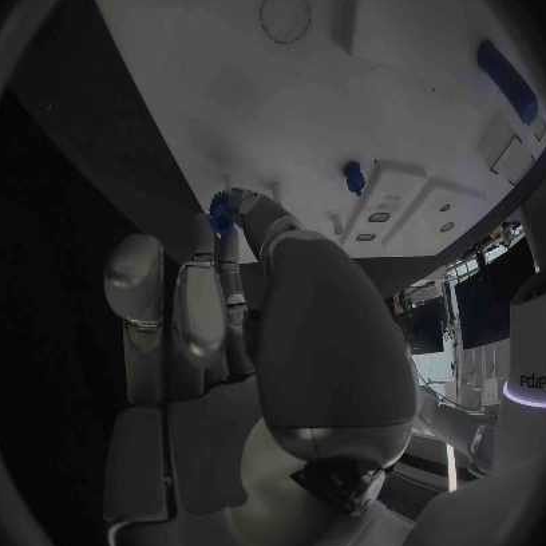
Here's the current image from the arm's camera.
Looking at the point at (242,184) and the point at (208,150), what sits nearer the lens is the point at (208,150).
The direct distance between the point at (190,97) and the point at (349,97) works out to 9.3cm.
Measured from the camera, the point at (161,163) is 11.5cm away.
The extra depth of the point at (360,225) over the point at (349,97) is 10.2cm.
The scene depth at the point at (165,190) is 14.0cm.
